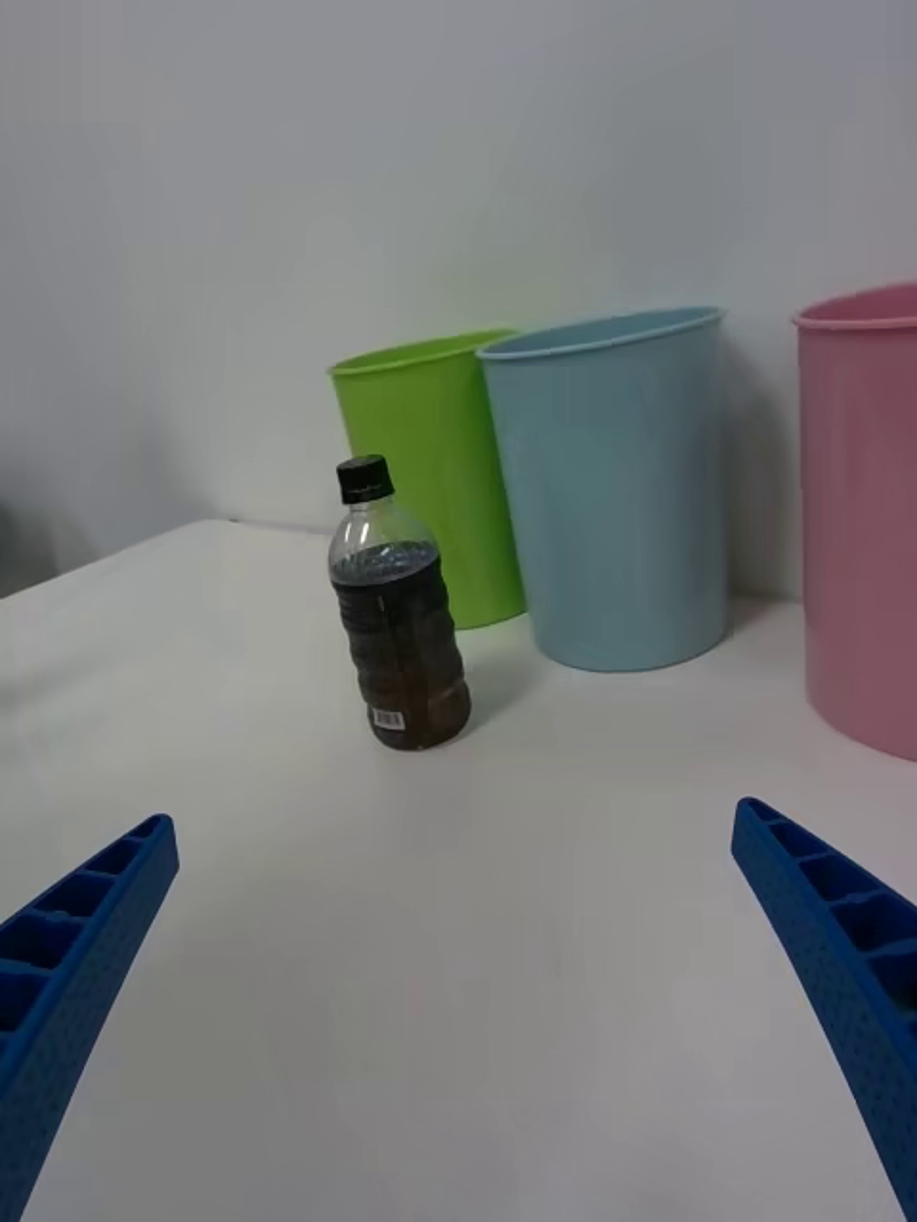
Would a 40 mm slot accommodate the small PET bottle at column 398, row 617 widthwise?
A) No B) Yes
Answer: A) No
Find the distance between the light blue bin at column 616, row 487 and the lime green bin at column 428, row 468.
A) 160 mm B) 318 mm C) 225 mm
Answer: A) 160 mm
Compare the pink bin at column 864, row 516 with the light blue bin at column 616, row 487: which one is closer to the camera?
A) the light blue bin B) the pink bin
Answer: B) the pink bin
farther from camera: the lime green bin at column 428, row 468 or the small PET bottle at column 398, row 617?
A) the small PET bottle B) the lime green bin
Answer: B) the lime green bin
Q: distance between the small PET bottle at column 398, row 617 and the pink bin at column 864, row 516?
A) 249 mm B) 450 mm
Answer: A) 249 mm
